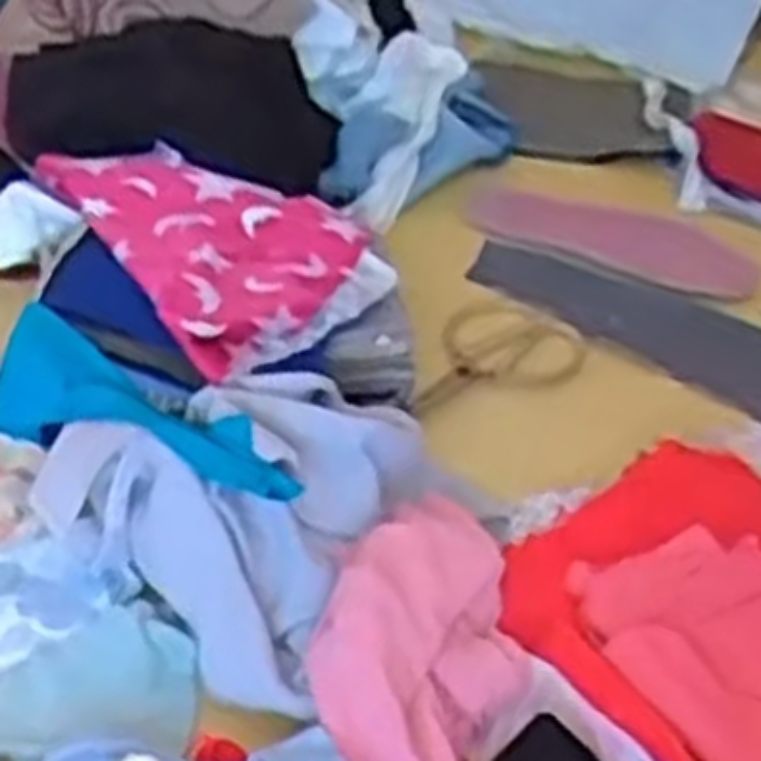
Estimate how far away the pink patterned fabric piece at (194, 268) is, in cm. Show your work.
Edge pixels: (56, 157), (242, 376)
Real size ≈ 18.5 cm
Size in pixels = √((242 - 56)² + (376 - 157)²) = 287 px
Focal length ≈ 1490 px
Depth = focal length · real size / size in pixels = 1490 · 18.5 / 287 = 96.0 cm
